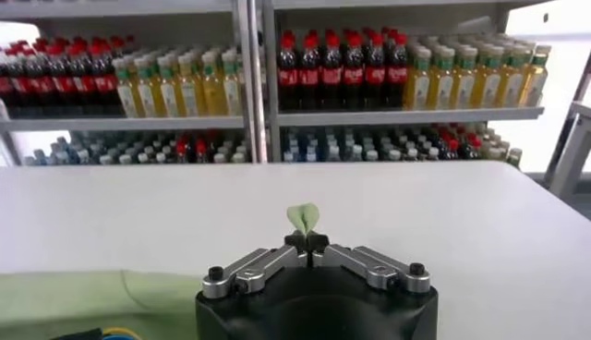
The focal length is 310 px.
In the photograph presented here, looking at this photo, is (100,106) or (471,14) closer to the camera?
(100,106)

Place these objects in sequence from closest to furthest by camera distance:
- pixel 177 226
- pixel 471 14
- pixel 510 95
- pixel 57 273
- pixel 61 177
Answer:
pixel 57 273, pixel 177 226, pixel 61 177, pixel 510 95, pixel 471 14

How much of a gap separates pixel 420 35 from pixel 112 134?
134.1cm

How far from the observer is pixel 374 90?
1.00 meters

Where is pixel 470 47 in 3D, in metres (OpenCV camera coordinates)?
(0.553, -0.407, 0.980)

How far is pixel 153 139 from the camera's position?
4.213ft

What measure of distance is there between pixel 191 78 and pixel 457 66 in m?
0.86

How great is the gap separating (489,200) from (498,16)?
1.15 metres

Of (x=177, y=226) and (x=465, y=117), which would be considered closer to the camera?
(x=177, y=226)

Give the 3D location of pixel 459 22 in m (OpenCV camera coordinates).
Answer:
(0.640, -0.602, 1.211)

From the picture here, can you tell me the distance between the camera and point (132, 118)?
1049 mm

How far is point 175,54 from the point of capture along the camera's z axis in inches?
41.05

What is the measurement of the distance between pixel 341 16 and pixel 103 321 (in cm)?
123.9

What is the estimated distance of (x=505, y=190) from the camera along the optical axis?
0.44 metres

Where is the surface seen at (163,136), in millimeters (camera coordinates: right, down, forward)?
(-570, -158, 1287)

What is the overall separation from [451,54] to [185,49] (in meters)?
0.93

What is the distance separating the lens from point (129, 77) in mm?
1020

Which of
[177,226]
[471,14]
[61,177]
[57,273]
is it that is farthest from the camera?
[471,14]

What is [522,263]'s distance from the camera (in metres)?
0.31

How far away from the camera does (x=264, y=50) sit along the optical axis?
3.061 feet

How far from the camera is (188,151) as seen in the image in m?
1.13

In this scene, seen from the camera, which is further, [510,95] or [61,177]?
[510,95]

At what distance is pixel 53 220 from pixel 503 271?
21.32 inches
